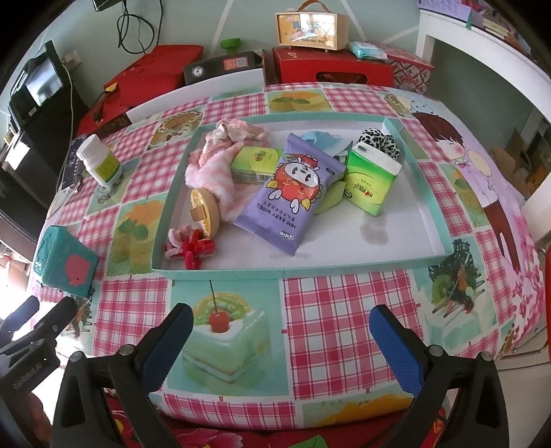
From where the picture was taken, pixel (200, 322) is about 17.8 cm away.
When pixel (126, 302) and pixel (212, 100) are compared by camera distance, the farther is pixel (212, 100).
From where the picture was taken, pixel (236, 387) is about 14.5 cm away.
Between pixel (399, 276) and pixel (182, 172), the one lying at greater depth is pixel (182, 172).
